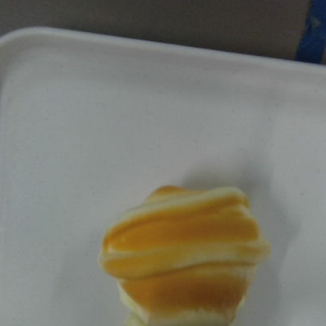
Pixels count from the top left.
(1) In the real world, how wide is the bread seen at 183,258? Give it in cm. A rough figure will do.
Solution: That'd be about 5 cm.
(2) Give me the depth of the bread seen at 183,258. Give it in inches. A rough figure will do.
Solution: It's about 5 in away.
